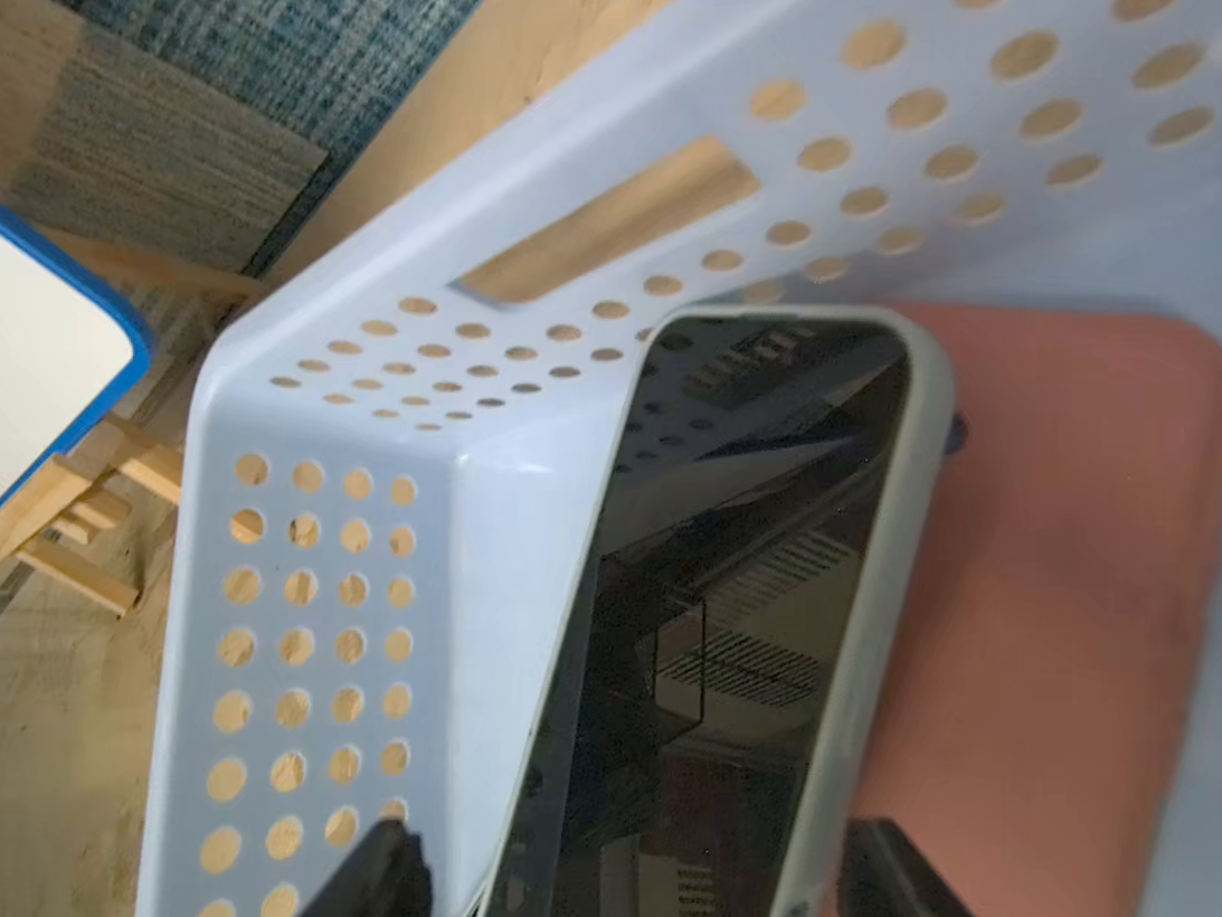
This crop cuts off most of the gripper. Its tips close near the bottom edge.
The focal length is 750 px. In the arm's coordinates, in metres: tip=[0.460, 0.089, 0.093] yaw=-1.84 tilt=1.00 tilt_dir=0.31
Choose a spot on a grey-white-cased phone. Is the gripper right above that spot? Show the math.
Grey-white-cased phone: at (731, 659)
Spot straight below the gripper: (800, 832)
Offset right in the image ≈ -0.014 m
Offset up in the image ≈ 0.026 m
Image right, in the arm's axes = (cos(yaw), sin(yaw)) = (cos(-1.84), sin(-1.84)) = (-0.266, -0.964)
Image up, in the arm's axes = (-sin(yaw), cos(yaw)) = (0.964, -0.266)
Move = offset right × image right + offset up × image up = -0.014 × (-0.266, -0.964) + 0.026 × (0.964, -0.266) = (0.029, 0.007) m
Target = tip + move = (0.460, 0.089) + (0.029, 0.007) = (0.489, 0.096) m
Distance to move = √(0.029² + 0.007²) = 0.030 m
Lined up (within 0.02 m)? 0.030 ≥ 0.02, so no
